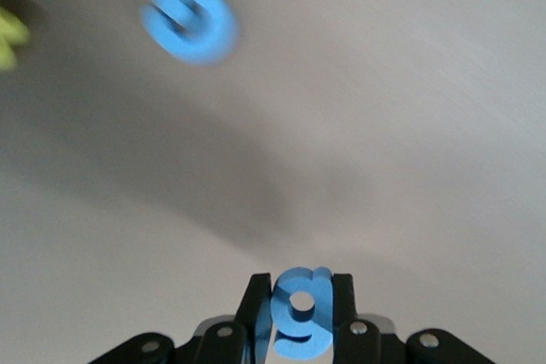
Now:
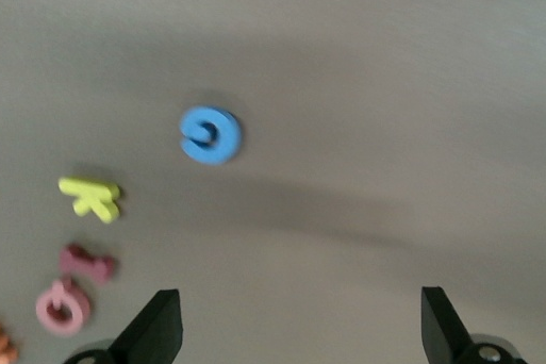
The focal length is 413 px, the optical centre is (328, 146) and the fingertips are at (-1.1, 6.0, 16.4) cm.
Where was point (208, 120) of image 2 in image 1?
out of view
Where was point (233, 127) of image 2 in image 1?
[228, 24]
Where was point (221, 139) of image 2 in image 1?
[204, 33]
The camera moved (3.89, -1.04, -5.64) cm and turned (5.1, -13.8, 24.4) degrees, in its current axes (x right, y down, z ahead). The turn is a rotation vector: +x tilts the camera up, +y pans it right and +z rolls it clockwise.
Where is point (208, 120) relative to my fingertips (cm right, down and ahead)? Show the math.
Match in image 1: out of view, so can't triangulate
Depth by eye ≈ 22.7 cm
Right of the camera = (x - centre x) · depth / focal length = (208 - 328) · 22.7 / 413 = -6.6 cm
Down from the camera = (y - centre y) · depth / focal length = (120 - 146) · 22.7 / 413 = -1.4 cm
Offset = (right, down, depth) - fingertips = (-6.6, -1.4, 22.7) - (-1.1, 6.0, 16.4) = (-5.5, -7.4, 6.3) cm
Would closing now pinch that exact spot? no
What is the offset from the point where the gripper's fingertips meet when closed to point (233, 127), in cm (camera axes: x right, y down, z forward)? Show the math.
Match in image 1: (228, 24)
Lens distortion: small
Corrected for the turn = (228, 24) rotated by (-5.1, 13.8, -24.4) degrees = (296, 95)
Disparity in x = 296 - 233 = 63 px
Pixels from centre = 296 - 328 = -32 px
Depth = (focal length · move right - pixels from centre · move ahead) / disparity = (413 · 3.89 - (-32) · (-5.64)) / 63 = (1606.57 - 180.48) / 63 = 1426.09 / 63 = 22.6 cm
Right of the camera = (x - centre x) · depth / focal length = (233 - 328) · 22.6 / 413 = -5.2 cm
Down from the camera = (y - centre y) · depth / focal length = (127 - 146) · 22.6 / 413 = -1.0 cm
Offset = (right, down, depth) - fingertips = (-5.2, -1.0, 22.6) - (-1.1, 6.0, 16.4) = (-4.1, -7.0, 6.2) cm
Would closing now pinch that exact spot? no
